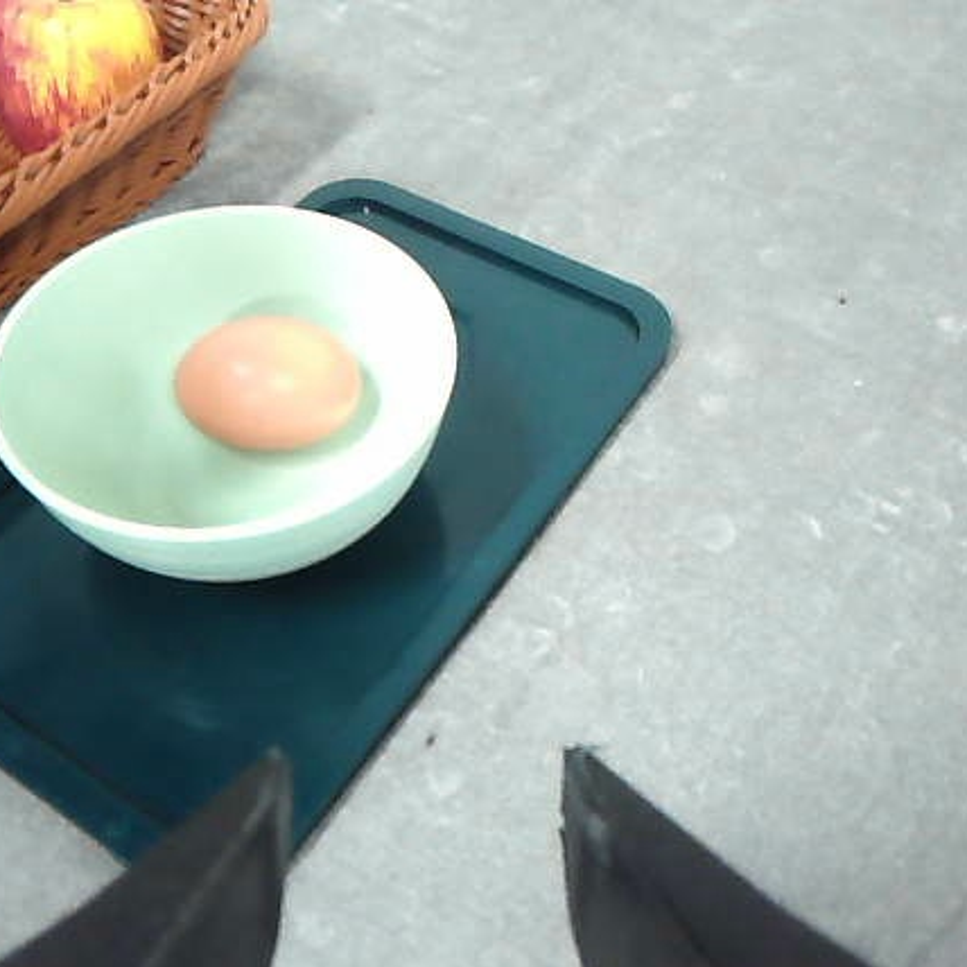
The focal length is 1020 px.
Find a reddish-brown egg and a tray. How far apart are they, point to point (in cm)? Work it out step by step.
Reddish-brown egg: at (269, 380), depth: about 31.7 cm
Tray: at (245, 656), depth: about 30.5 cm
Difference in the image plane: about 8.5 cm
Depth difference = 31.7 - 30.5 = 1.2 cm
Distance = sqrt(difference in the image plane^2 + depth difference^2) = sqrt(8.5^2 + 1.2^2) = 8.6 cm
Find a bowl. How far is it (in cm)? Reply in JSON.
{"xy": [222, 389], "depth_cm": 32.0}
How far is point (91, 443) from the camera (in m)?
0.318
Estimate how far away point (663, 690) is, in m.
0.302
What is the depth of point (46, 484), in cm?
27.4
